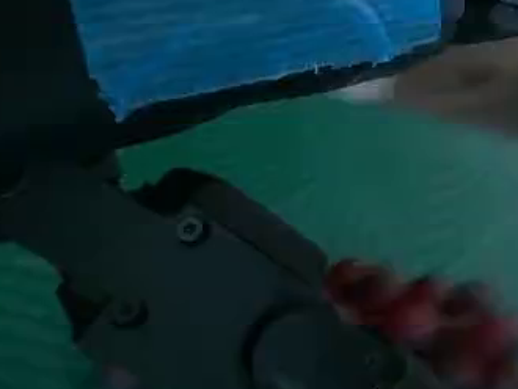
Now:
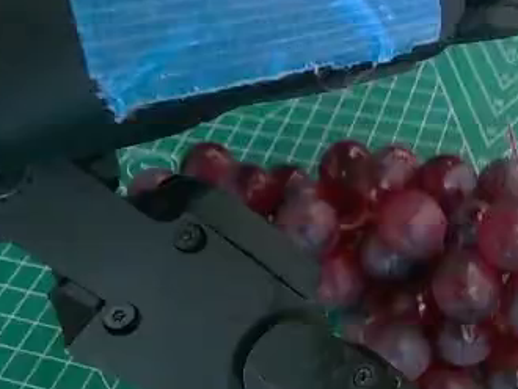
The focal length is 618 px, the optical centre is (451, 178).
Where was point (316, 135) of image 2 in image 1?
hidden
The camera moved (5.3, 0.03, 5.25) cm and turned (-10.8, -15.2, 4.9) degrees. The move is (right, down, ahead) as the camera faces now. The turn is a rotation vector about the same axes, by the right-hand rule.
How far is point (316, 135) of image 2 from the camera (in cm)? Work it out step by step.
In image 1: hidden, so can't triangulate
Depth by eye ≈ 25.6 cm
